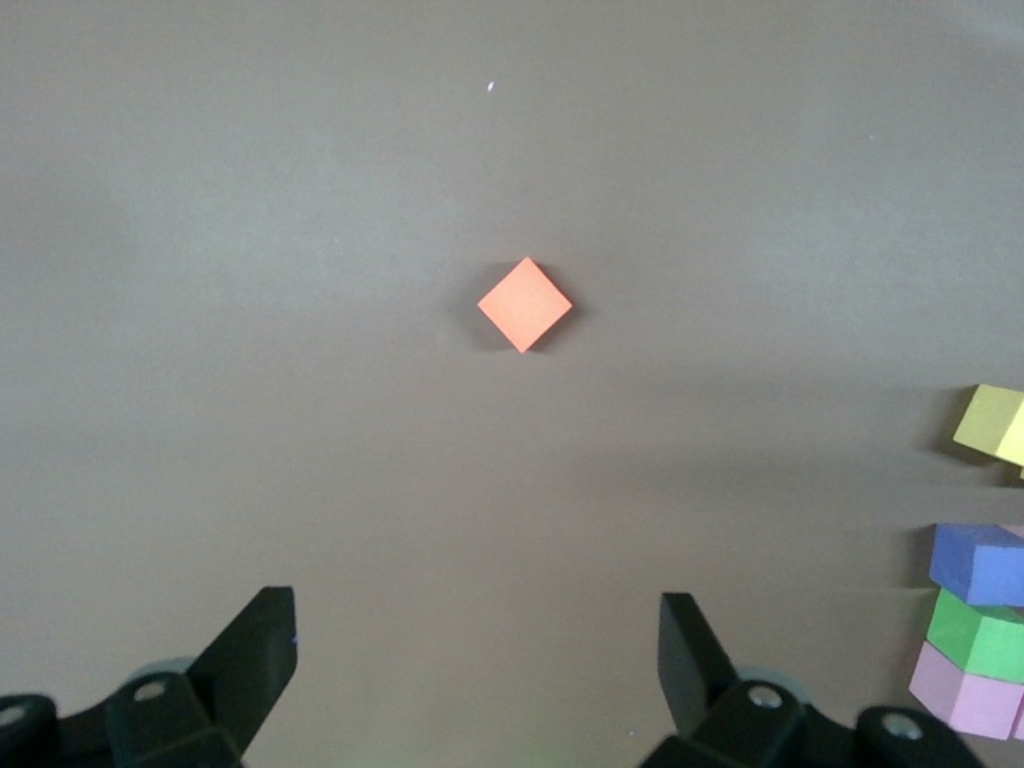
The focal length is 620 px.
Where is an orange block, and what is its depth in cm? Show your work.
Location: (524, 304)
Endpoints: (499, 328), (549, 281)
Size in the image = √((549 - 499)² + (328 - 281)²) = 69 px
Actual size ≈ 6.1 cm
Distance = focal length · actual size / size in the image = 620 · 6.1 / 69 = 54.8 cm
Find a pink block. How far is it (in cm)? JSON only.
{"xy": [976, 704], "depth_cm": 60.5}
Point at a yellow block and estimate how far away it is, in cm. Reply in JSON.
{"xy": [989, 428], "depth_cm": 58.0}
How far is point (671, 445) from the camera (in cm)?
62.9
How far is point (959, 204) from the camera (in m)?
0.588
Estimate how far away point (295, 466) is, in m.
0.641
